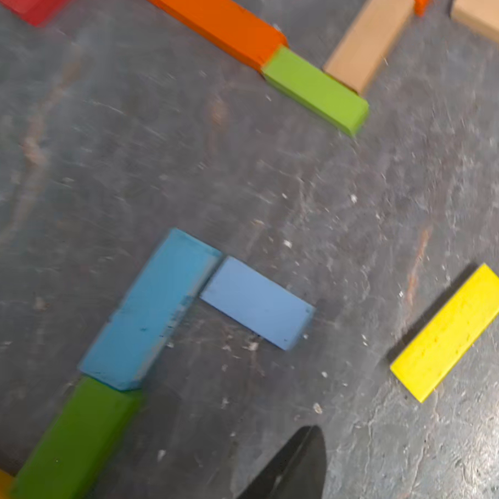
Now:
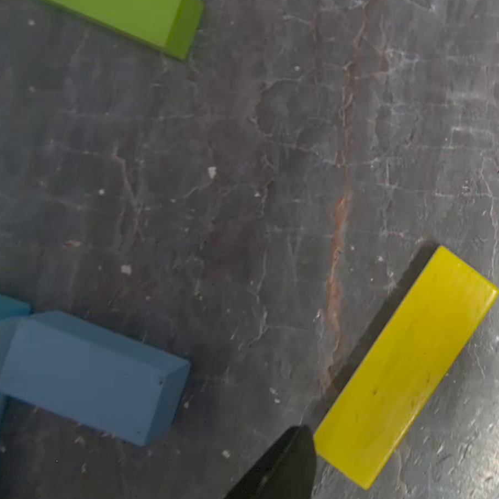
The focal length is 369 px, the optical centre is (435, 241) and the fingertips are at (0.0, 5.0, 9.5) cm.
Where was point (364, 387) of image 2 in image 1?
[429, 336]
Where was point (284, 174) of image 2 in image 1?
[395, 209]
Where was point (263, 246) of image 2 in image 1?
[375, 247]
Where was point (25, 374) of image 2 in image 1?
[221, 290]
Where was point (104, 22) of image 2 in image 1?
[318, 109]
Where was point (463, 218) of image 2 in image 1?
[493, 253]
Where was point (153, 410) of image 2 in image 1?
[298, 327]
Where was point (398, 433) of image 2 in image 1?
[443, 372]
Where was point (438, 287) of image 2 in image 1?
[480, 285]
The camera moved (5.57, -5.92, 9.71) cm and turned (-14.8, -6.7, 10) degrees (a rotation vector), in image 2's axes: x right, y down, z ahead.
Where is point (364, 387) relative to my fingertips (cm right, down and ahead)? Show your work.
Same point in image 1: (429, 336)
Lens distortion: small
With the camera's turn undone = (429, 336) rotated by (14.8, 6.7, -10) degrees = (480, 235)
Disparity in y = 235 - 387 = -152 px
Pixels from centre = 235 - 241 = -6 px
Depth = (focal length * move down - pixels from centre * move ahead) / disparity = (369 * (-5.92) - (-6) * 9.71) / (-152) = (-2184.48 - (-58.26)) / (-152) = -2126.22 / (-152) = 14.0 cm
Right of the camera: about -2.7 cm
Down from the camera: about 5.2 cm
Offset = (right, down, depth) - fingertips = (-2.7, 5.2, 14.0) - (0.0, 5.0, 9.5) = (-2.7, 0.2, 4.5) cm
Between the fingers? no
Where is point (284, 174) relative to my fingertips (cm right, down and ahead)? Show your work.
Same point in image 1: (395, 209)
Lens distortion: small
With the camera's turn undone = (395, 209) rotated by (14.8, 6.7, -10) degrees = (423, 114)
Disparity in x = 423 - 284 = 139 px
Pixels from centre = 423 - 435 = -12 px
Depth = (focal length * move right - pixels from centre * move ahead) / disparity = (369 * 5.57 - (-12) * 9.71) / 139 = (2055.33 - (-116.52)) / 139 = 2171.85 / 139 = 15.6 cm
Right of the camera: about -6.5 cm
Down from the camera: about -2.7 cm
Offset = (right, down, depth) - fingertips = (-6.5, -2.7, 15.6) - (0.0, 5.0, 9.5) = (-6.5, -7.7, 6.1) cm
Between the fingers? no
